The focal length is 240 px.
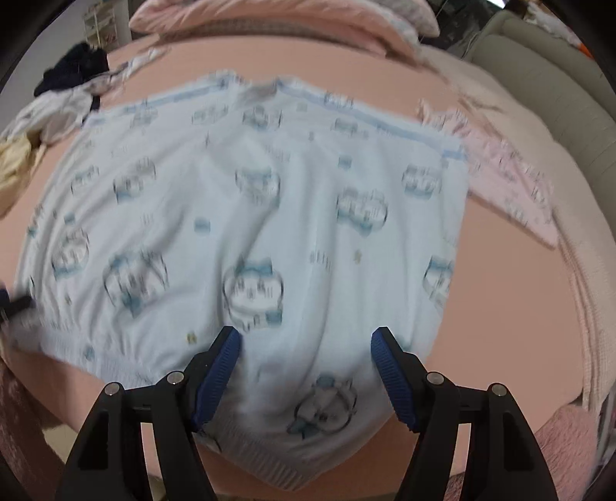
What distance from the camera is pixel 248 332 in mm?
112

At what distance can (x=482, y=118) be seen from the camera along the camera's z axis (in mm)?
331

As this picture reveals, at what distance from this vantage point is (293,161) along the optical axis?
0.165 meters

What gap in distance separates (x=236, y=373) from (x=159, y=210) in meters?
0.113

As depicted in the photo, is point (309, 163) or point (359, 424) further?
point (309, 163)

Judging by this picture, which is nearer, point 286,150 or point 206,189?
point 206,189

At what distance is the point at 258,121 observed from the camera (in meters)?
0.186

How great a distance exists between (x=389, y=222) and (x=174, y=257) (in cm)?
13.7

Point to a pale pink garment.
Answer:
(508,180)

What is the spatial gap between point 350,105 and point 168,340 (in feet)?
0.922

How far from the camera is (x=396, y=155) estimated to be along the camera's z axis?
7.48 inches

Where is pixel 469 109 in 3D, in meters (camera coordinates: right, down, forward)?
(0.355, -0.350, 0.343)

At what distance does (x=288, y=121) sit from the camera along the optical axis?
0.190 metres

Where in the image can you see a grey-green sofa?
(558, 96)

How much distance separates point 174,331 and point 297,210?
0.330ft

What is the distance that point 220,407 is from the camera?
0.095 metres

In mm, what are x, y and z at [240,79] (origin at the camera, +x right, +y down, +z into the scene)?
(-88, -248, 230)

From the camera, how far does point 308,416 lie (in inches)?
3.86

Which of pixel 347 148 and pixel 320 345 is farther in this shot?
pixel 347 148
